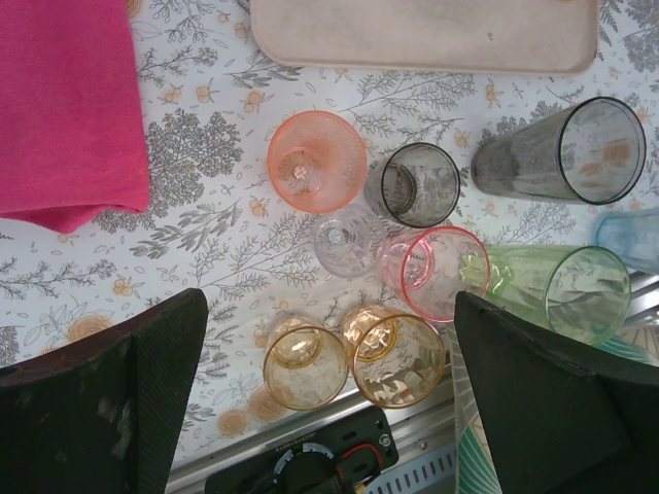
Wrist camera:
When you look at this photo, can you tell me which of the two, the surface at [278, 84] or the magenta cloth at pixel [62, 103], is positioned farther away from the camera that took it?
the surface at [278, 84]
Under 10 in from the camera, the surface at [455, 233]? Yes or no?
no
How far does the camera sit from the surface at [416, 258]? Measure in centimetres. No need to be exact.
44 cm
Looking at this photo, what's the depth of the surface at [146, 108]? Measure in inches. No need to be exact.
14 in
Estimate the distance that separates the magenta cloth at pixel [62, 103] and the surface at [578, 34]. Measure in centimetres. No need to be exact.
53 cm
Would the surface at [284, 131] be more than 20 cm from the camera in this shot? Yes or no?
yes
